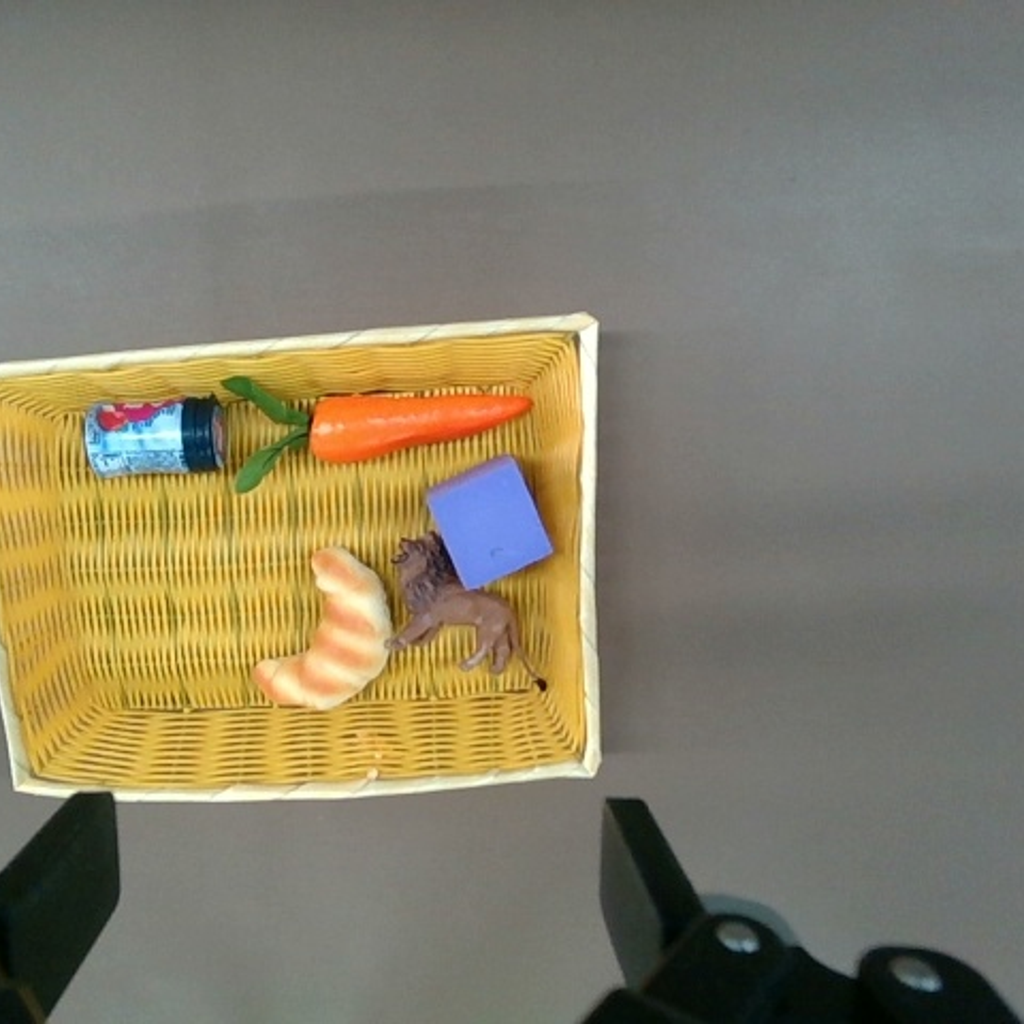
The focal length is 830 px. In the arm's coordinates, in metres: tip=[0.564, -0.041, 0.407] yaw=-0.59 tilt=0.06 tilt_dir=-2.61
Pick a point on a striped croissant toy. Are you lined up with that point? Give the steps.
Striped croissant toy: pixel (348, 651)
Spot straight below the gripper: (417, 503)
Error right in the picture ≈ -0.045 m
Error up in the picture ≈ -0.093 m
Picture right, in the arm's axes = (cos(yaw), sin(yaw)) = (cos(-0.59), sin(-0.59)) = (0.831, -0.556)
Picture up, in the arm's axes = (-sin(yaw), cos(yaw)) = (0.556, 0.831)
Move = error right · picture right + error up · picture up = -0.045 · (0.831, -0.556) + (-0.093) · (0.556, 0.831) = (-0.089, -0.052) m
Goal = tip + move = (0.564, -0.041) + (-0.089, -0.052) = (0.475, -0.093) m
Length of the move = √((-0.089)² + (-0.052)²) = 0.103 m
Lined up (within 0.02 m)? 0.103 ≥ 0.02, so no
